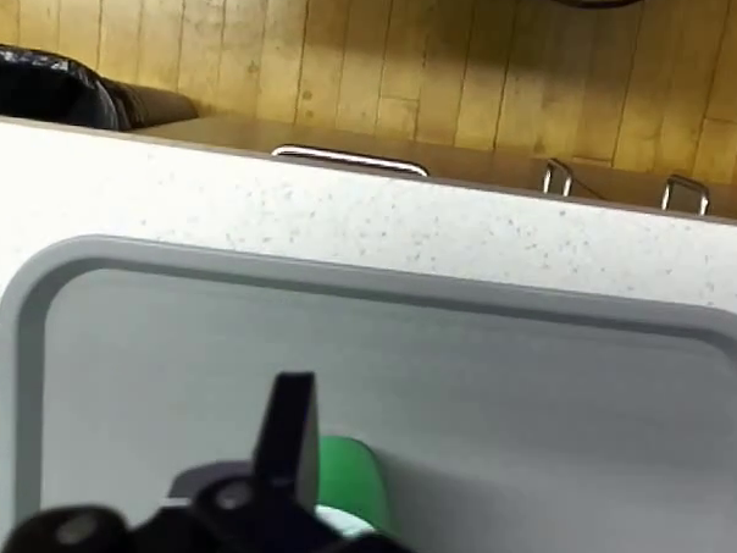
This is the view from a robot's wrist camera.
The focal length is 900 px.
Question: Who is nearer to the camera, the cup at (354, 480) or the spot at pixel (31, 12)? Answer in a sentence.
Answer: Out of the cup at (354, 480) and the spot at pixel (31, 12), closest to the camera is the cup at (354, 480).

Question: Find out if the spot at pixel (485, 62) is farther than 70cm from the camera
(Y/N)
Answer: Y

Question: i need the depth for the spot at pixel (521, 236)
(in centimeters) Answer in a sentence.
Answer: From the viewpoint of this photo, the spot at pixel (521, 236) is 45.3cm away.

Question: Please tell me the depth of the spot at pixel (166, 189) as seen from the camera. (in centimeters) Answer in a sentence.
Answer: In this image, the depth of the spot at pixel (166, 189) is roughly 45.6cm.

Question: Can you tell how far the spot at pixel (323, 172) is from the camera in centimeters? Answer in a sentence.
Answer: Relative to the camera, the spot at pixel (323, 172) sits at a depth of 45.2cm.

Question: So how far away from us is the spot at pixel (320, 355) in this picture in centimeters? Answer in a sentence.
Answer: The distance from the camera to the spot at pixel (320, 355) is 46.8cm.

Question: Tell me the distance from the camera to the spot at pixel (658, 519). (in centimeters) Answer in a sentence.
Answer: The spot at pixel (658, 519) appears at a camera distance of 47.8cm.

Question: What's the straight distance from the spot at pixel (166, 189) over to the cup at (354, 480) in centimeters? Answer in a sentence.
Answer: The real-world distance between the spot at pixel (166, 189) and the cup at (354, 480) is approximately 17.4cm.

